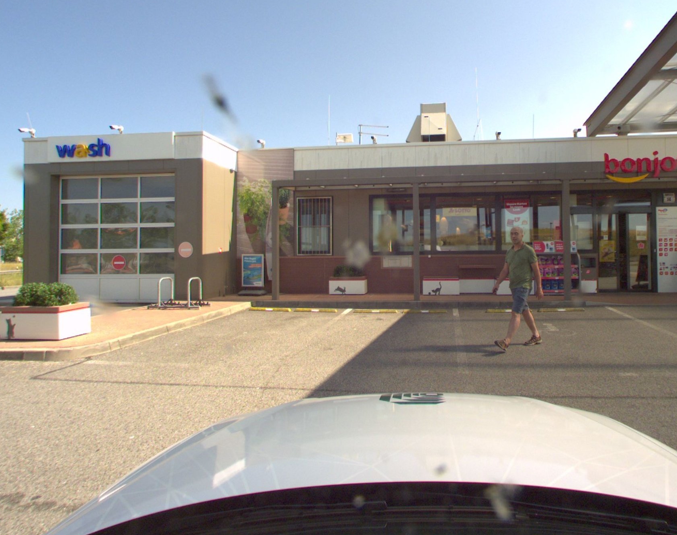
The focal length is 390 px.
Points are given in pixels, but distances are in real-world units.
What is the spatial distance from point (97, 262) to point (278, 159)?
5.59 meters

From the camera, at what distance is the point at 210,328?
790 cm

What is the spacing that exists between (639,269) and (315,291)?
10193 mm

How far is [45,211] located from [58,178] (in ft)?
3.11

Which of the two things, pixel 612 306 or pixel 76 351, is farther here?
pixel 612 306

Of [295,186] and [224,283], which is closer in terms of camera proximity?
[295,186]

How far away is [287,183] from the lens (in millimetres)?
10427

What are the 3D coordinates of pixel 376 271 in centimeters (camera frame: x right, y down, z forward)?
(118, 10, 1148)

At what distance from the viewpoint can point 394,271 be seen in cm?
1135

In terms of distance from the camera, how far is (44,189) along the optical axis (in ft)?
39.7

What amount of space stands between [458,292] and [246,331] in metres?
5.67

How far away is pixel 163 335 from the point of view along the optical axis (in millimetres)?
7376

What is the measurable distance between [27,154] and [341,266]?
9.06 metres

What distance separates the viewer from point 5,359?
614cm

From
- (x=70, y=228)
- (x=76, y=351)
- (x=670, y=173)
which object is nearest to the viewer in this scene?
(x=76, y=351)

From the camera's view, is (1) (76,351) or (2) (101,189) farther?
(2) (101,189)

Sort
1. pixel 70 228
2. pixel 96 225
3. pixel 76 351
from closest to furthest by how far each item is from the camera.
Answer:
pixel 76 351 < pixel 70 228 < pixel 96 225

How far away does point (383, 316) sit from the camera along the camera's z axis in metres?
8.46

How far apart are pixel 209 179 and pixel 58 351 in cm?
618

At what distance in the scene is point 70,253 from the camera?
12.3 meters

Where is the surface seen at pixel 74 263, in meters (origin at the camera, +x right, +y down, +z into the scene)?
(-7.91, -0.17, 13.64)

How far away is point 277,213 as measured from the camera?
10.5m

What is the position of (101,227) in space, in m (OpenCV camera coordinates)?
(-6.32, -1.13, 11.97)
